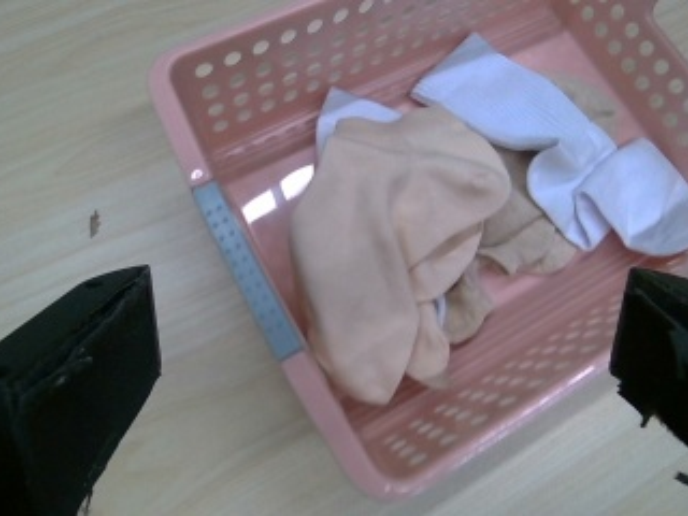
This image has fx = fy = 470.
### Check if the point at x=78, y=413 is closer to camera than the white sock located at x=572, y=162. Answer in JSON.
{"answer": true}

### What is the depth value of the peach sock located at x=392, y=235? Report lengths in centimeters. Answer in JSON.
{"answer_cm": 22.7}

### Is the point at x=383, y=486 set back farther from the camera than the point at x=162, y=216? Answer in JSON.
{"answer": false}

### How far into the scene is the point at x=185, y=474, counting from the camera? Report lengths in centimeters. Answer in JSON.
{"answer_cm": 24.1}

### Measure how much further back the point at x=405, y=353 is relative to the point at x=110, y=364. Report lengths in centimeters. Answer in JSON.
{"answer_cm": 15.5}

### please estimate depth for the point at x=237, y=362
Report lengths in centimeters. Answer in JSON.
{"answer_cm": 25.8}

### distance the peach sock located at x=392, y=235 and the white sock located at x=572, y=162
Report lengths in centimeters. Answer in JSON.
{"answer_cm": 12.5}

